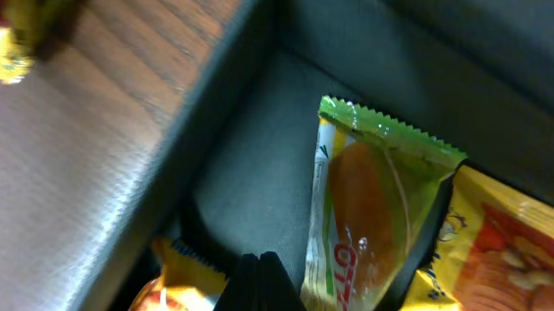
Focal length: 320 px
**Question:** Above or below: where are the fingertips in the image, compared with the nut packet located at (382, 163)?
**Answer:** The fingertips appear below the nut packet located at (382, 163) in the image.

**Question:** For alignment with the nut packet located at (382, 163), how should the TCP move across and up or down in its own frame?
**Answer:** The gripper should go 48mm right and 21mm up.

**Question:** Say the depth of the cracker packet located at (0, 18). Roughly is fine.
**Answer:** I'd say 106mm.

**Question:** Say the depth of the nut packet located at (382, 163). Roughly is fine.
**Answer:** I'd say 119mm.

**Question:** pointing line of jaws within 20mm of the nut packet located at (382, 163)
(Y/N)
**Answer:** N

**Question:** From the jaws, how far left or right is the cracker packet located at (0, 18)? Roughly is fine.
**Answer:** It comes to 86mm left.

